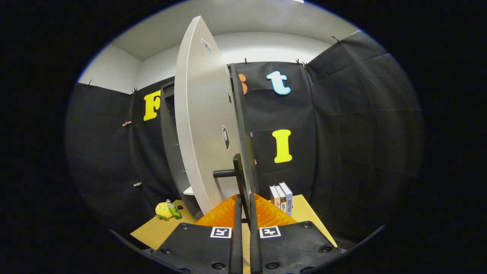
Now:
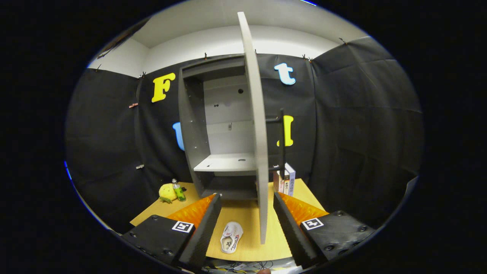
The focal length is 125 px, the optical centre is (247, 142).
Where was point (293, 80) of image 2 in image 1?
[287, 89]
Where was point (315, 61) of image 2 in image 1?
[309, 65]
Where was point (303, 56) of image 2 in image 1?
[297, 61]
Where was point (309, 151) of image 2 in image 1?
[310, 164]
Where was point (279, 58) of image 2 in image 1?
[271, 66]
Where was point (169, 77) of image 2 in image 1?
[159, 94]
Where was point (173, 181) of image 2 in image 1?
[167, 201]
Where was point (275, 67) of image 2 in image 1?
[268, 76]
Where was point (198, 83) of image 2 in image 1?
hidden
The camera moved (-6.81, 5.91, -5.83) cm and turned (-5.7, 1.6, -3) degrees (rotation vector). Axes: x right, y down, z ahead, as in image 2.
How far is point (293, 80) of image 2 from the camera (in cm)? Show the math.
Same point in image 1: (287, 89)
Lens distortion: too large to triangulate
Depth: about 94.4 cm
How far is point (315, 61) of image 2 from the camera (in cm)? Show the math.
Same point in image 1: (309, 65)
Lens distortion: too large to triangulate
Depth: about 85.4 cm
